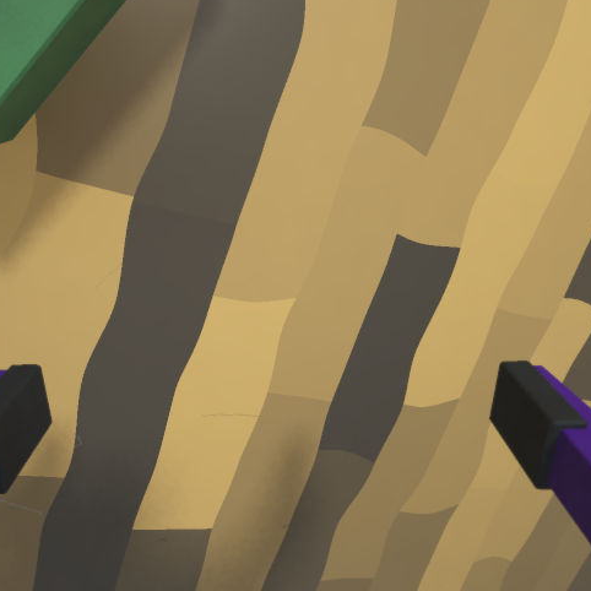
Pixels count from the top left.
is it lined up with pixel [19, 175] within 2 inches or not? No
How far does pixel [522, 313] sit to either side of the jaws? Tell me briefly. 5.2 inches to the right, more or less.
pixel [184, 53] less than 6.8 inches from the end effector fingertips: Yes
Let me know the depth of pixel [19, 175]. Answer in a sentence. The camera is 5.9 inches from pixel [19, 175].
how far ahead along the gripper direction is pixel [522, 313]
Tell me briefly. Roughly 5.0 inches.
